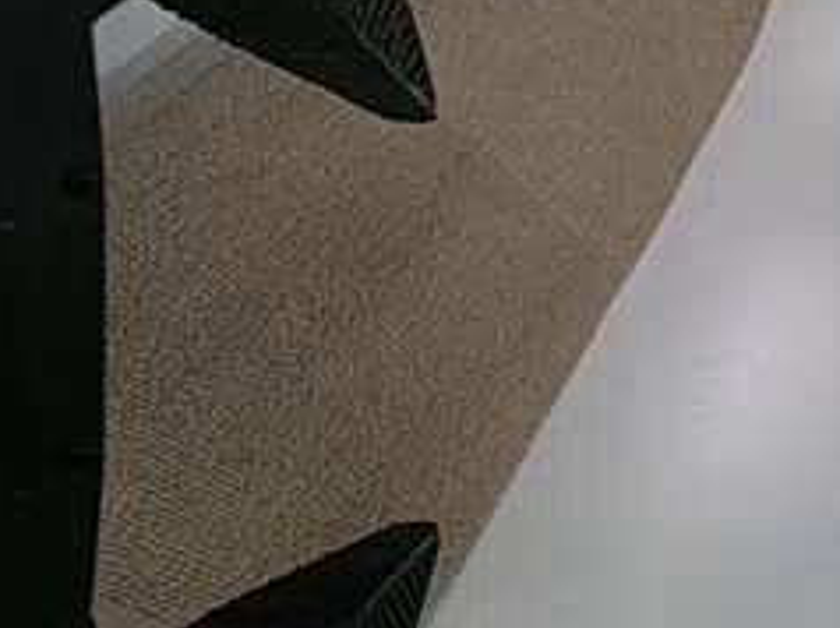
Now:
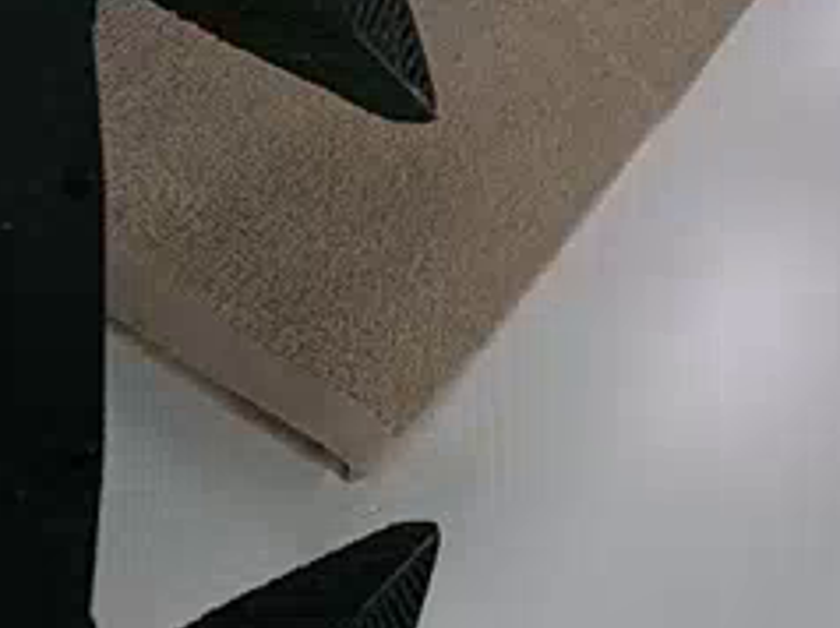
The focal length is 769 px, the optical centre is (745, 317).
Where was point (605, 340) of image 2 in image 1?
[618, 443]
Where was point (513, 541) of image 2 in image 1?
out of view
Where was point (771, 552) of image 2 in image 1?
out of view
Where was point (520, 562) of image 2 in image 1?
out of view
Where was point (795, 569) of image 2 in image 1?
out of view
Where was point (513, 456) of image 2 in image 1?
[534, 575]
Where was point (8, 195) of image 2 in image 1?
on the gripper
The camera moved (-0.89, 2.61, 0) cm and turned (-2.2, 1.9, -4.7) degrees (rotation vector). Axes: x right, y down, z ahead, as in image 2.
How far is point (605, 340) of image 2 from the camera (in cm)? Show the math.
In image 1: (618, 443)
Lens distortion: small
Corrected for the turn = (618, 443) rotated by (2.2, -1.9, 4.7) degrees = (584, 402)
Parallax in y = 402 - 340 = 62 px
Pixels from centre = 402 - 317 = 85 px
Depth = (focal length * move down - pixels from centre * move ahead) / parallax = (769 * 2.61 - 85 * 0) / 62 = (2007.09 - 0) / 62 = 2007.09 / 62 = 32.4 cm
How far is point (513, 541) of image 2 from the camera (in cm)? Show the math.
In image 1: out of view, so can't triangulate
Estimated depth ~ 28.3 cm
